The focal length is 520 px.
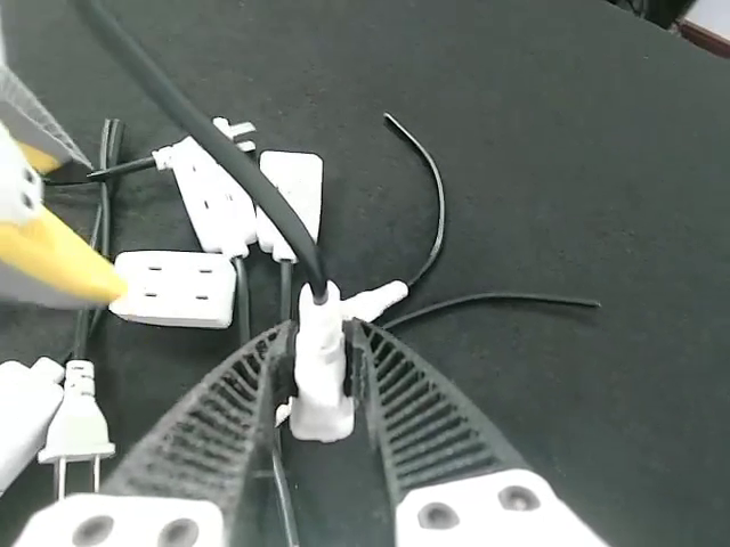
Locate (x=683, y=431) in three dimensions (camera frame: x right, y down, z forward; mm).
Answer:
(148, 75, 237)

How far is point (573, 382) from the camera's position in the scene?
0.794 ft

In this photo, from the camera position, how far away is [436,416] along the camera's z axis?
0.318 feet

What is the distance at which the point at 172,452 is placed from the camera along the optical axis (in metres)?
0.09

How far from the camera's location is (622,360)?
0.820 ft

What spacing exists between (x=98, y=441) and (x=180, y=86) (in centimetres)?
19.9

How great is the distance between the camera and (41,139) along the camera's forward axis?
185 millimetres

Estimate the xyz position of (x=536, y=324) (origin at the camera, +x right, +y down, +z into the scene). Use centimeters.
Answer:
(8.7, 2.8, 25.4)

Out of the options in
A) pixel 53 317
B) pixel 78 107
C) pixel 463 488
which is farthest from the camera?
pixel 78 107

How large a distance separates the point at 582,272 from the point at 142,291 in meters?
0.21

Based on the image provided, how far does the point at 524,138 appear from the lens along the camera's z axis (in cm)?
31.0

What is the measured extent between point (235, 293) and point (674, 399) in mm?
212

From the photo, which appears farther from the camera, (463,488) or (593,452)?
(593,452)

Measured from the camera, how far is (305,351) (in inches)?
4.89

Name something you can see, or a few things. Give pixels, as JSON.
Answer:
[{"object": "thick black cord", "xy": [266, 196]}]

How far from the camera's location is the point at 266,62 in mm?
315

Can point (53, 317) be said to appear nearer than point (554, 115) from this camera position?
Yes

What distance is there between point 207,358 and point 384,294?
0.08 metres
